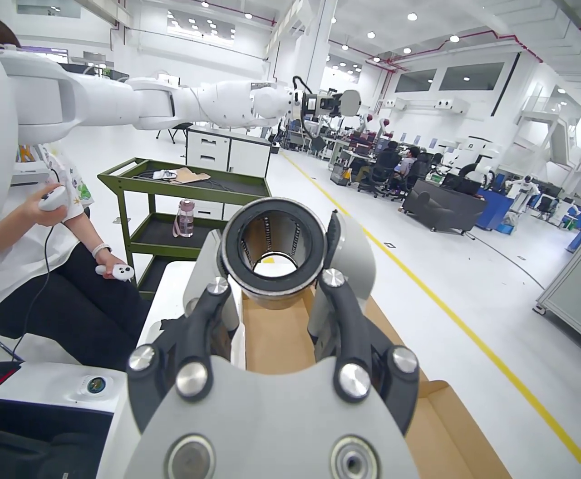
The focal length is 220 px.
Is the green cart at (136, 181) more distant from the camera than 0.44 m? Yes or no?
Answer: Yes.
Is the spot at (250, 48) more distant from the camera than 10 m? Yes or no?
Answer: No.
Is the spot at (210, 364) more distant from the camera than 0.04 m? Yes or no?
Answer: Yes.
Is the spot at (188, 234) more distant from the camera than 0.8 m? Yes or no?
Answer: Yes.
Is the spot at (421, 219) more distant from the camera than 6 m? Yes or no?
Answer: No.
